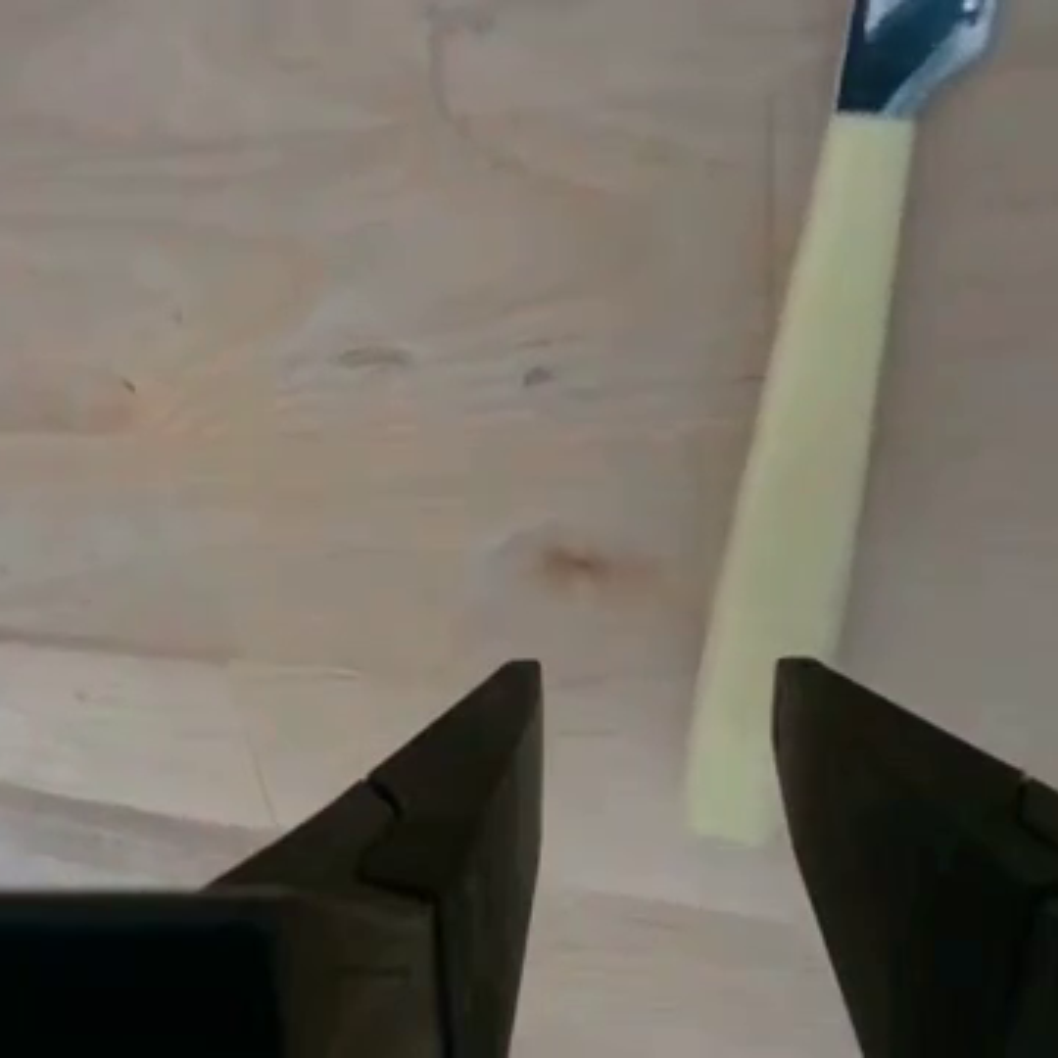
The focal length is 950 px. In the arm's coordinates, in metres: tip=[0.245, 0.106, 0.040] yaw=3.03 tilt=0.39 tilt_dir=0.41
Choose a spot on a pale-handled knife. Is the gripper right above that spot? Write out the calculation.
Pale-handled knife: pixel (794, 559)
Going straight down, the gripper lands at: (730, 517)
Gap right in the image ~ 0.011 m
Gap up in the image ~ -0.006 m
Image right, in the arm's axes = (cos(yaw), sin(yaw)) = (cos(3.03), sin(3.03)) = (-0.994, 0.111)
Image up, in the arm's axes = (-sin(yaw), cos(yaw)) = (-0.111, -0.994)
Move = gap right * image right + gap up * image up = 0.011 * (-0.994, 0.111) + (-0.006) * (-0.111, -0.994) = (-0.010, 0.007) m
Target = tip + move = (0.245, 0.106) + (-0.010, 0.007) = (0.235, 0.113) m
Distance to move = sqrt((-0.010)**2 + 0.007**2) = 0.012 m
Lined up (within 0.02 m)? 0.012 < 0.02, so yes
